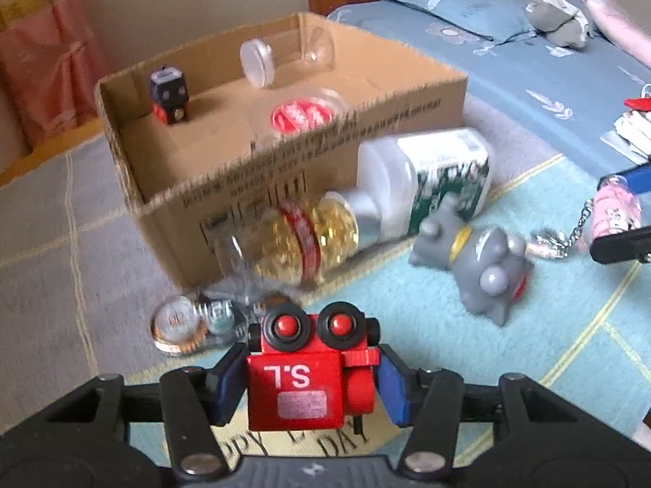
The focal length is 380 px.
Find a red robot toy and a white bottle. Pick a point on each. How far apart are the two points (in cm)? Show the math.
Red robot toy: at (310, 366), depth ≈ 13.0 cm
White bottle: at (407, 172), depth ≈ 20.6 cm
Offset in the image plane ≈ 10.2 cm
Depth offset = 20.6 - 13.0 = 7.6 cm
Distance = √(offset in the image plane² + depth offset²) = √(10.2² + 7.6²) = 12.7 cm
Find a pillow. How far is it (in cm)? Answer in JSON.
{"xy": [489, 10], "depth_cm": 81.3}
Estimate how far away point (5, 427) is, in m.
0.168
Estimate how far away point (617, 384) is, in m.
0.172
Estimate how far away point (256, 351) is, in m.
0.141
